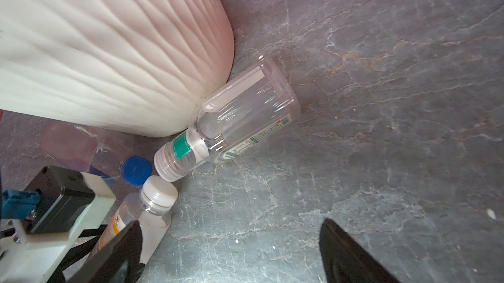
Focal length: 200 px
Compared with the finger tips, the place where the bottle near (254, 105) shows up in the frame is higher.
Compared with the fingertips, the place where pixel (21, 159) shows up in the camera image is higher.
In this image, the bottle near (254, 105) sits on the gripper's right.
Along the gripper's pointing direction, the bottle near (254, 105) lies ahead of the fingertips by 10.7 centimetres.
